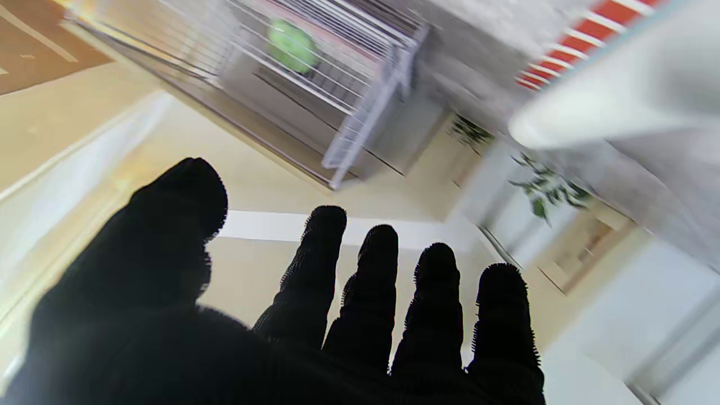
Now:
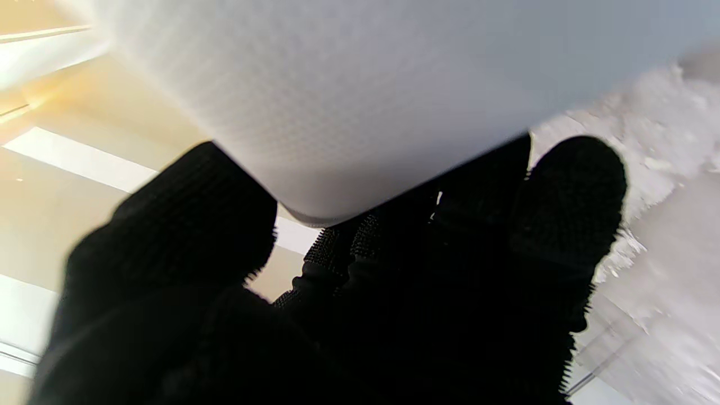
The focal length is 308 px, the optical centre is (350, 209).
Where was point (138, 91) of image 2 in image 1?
[192, 148]
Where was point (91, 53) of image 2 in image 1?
[147, 129]
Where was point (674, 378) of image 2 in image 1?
out of view
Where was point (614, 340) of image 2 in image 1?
out of view
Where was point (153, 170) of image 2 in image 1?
hidden
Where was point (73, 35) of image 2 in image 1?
[129, 120]
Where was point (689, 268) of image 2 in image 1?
out of view
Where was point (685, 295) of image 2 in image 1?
out of view
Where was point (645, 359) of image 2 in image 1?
out of view
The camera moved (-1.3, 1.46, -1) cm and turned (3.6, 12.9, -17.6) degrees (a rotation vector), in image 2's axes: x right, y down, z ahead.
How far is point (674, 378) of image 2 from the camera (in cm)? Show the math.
Same point in image 1: out of view, so can't triangulate
Estimated depth ≈ 30.5 cm
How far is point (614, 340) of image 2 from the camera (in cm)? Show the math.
Same point in image 1: out of view, so can't triangulate
Estimated depth ≈ 36.3 cm
